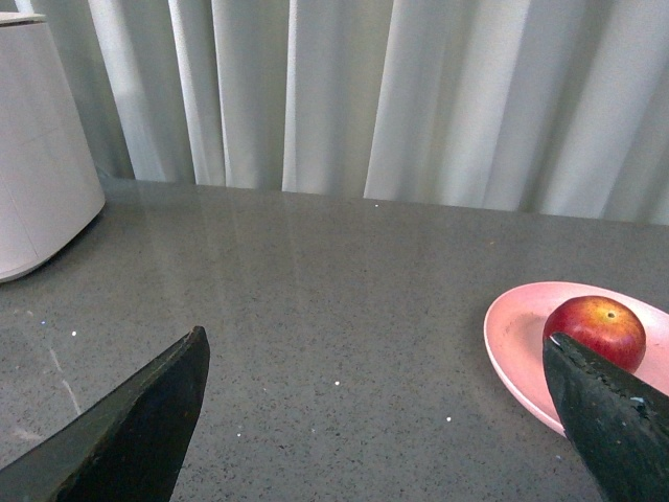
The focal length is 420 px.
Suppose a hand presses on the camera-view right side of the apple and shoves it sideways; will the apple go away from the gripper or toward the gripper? toward the gripper
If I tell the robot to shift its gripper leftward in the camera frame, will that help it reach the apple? no
